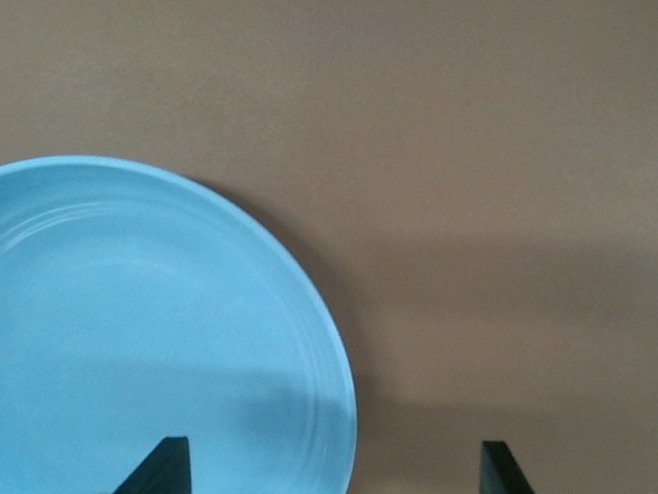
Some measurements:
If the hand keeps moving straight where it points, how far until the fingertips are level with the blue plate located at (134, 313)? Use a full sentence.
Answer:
Moving straight along its axis, the tool tip reaches the level of the blue plate after 4.4 centimeters.
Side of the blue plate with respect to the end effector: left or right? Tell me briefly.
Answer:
The blue plate lies to the gripper's left.
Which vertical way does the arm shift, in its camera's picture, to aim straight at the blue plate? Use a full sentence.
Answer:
In the wrist camera frame, the gripper points at the blue plate by going up.
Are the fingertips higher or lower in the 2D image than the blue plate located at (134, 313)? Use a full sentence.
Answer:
The fingertips are lower in the 2D image.
